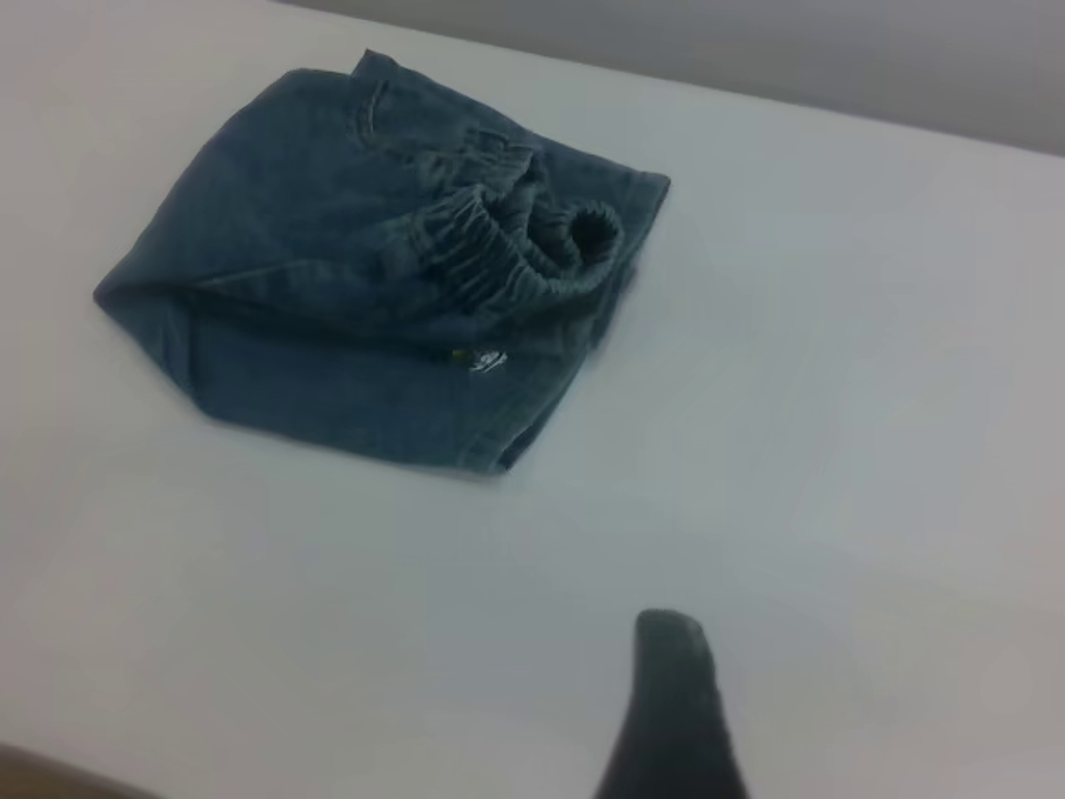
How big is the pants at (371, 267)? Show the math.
Physical span ≈ 25.7 cm
Opposite edges: (175, 183), (584, 360)
Span in pixels = sqrt((584 - 175)^2 + (360 - 183)^2) = 446 px
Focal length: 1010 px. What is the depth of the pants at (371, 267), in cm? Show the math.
Distance = focal length * physical span / span in pixels = 1010 * 25.7 / 446 = 58.2 cm
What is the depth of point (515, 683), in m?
0.462
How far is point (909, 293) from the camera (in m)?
0.616
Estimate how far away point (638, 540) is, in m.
0.507
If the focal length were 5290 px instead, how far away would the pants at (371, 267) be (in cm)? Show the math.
Distance = focal length * physical span / span in pixels = 5290 * 25.7 / 446 = 304.8 cm
